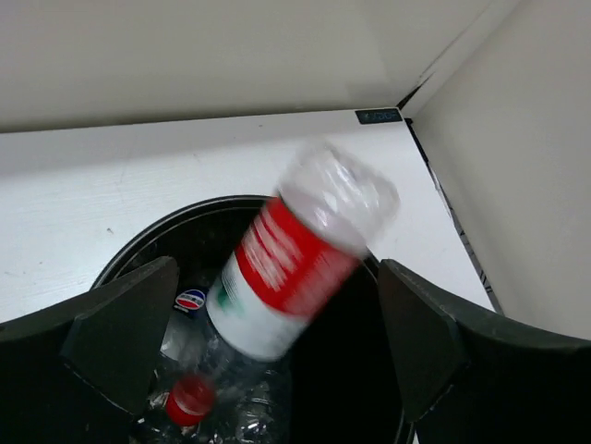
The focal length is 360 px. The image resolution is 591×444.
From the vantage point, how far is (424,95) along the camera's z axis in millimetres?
761

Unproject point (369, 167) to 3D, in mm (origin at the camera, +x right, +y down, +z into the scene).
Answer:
(154, -109, 687)

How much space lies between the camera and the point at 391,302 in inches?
5.09

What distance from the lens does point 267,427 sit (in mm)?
288

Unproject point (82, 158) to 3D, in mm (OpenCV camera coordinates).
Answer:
(-297, -96, 519)

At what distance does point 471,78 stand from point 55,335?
2.568ft

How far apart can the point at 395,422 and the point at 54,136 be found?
1.832 feet

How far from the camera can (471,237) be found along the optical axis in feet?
2.477

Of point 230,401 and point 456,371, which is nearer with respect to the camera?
point 456,371

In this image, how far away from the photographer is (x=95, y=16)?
38.7cm

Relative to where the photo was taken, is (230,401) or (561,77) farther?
(561,77)

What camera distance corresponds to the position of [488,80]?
65.3 centimetres

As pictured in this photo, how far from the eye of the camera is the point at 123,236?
1.629 ft

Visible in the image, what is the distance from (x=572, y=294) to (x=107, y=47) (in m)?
0.784

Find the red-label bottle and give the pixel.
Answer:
(295, 264)

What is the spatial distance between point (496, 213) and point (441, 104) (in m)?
0.250

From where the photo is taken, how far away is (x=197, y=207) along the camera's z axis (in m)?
0.270

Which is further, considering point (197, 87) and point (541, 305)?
point (541, 305)
